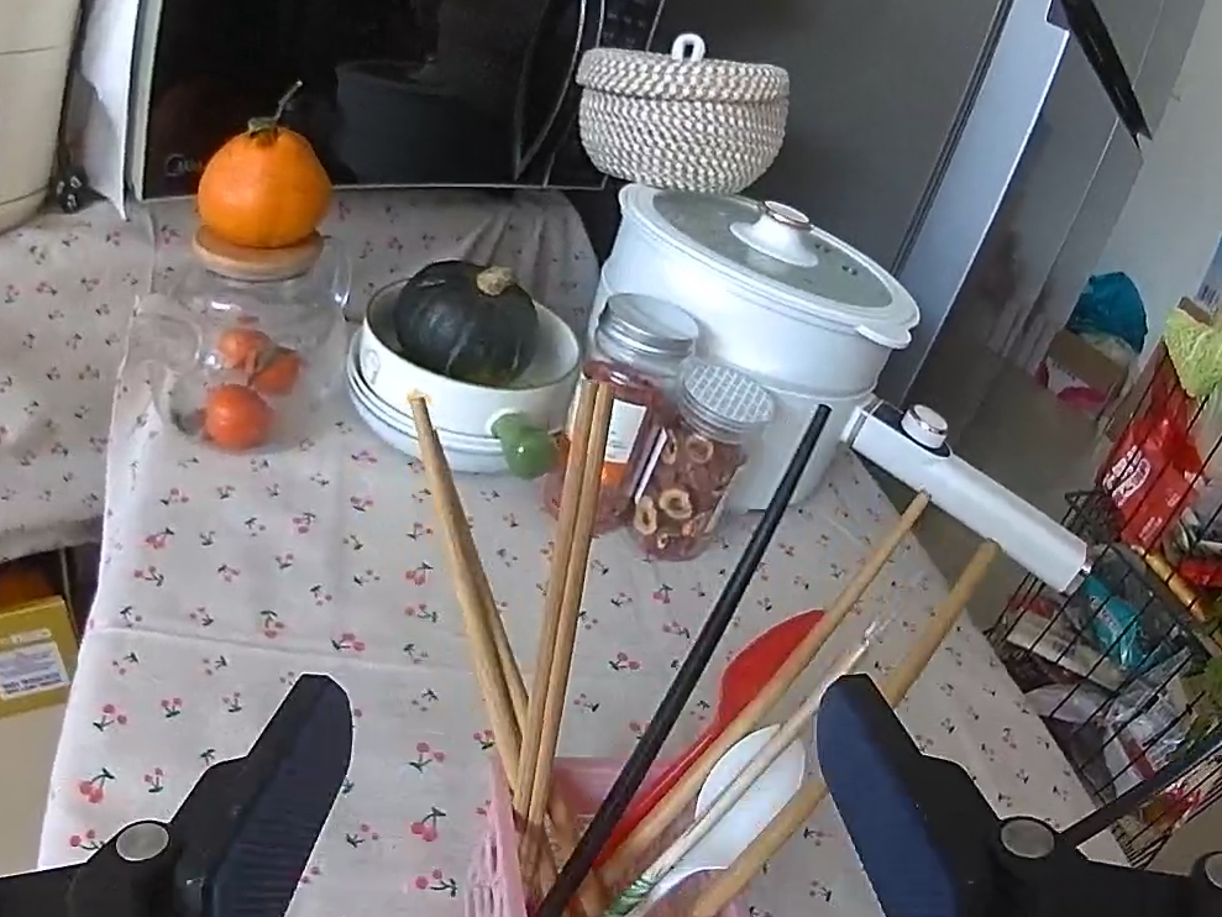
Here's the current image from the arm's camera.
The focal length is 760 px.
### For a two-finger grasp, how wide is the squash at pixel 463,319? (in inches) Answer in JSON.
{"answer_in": 3.9}

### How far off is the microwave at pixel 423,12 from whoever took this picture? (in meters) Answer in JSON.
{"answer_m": 0.491}

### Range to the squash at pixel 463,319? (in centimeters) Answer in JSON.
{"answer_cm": 47.7}

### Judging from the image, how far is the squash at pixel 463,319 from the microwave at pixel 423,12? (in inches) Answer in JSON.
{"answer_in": 10.2}

